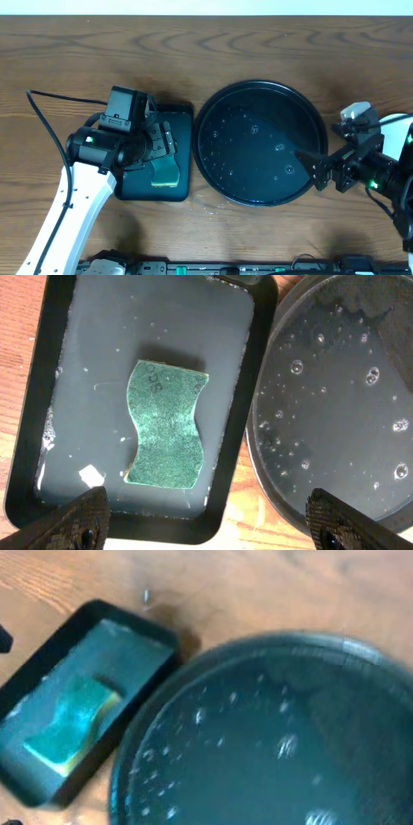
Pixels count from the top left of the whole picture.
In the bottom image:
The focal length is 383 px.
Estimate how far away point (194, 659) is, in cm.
47.8
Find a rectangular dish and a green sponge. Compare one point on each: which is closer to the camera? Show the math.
Rectangular dish: pixel (122, 649), depth ≈ 54.5 cm
Green sponge: pixel (75, 719), depth ≈ 47.0 cm
Depths: 47.0 < 54.5
Closer to the camera: green sponge
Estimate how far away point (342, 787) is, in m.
0.372
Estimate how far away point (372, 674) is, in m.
0.424
